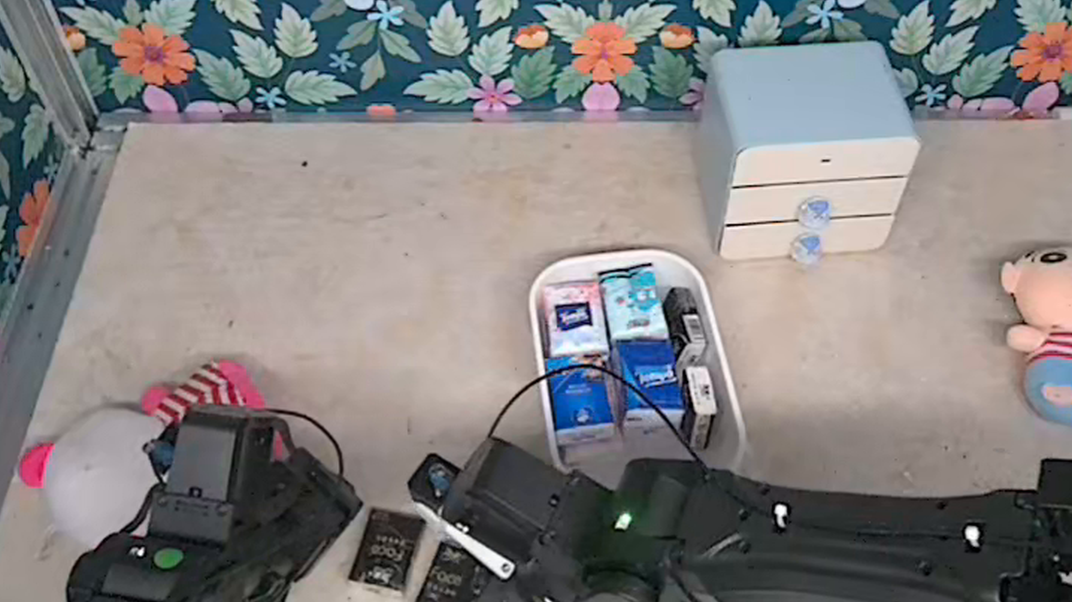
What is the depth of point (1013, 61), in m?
1.22
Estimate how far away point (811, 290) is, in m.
1.08
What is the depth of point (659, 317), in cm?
98.9
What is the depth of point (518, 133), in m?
1.22
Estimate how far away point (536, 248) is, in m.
1.12
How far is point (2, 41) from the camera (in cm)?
112.7
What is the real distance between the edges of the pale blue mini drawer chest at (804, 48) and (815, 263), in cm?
21.0
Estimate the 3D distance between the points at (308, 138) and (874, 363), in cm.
65.1
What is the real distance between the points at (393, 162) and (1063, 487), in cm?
82.9
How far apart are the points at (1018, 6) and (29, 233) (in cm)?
109.2
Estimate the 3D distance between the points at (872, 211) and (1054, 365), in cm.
21.1
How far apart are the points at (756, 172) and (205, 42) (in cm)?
61.2
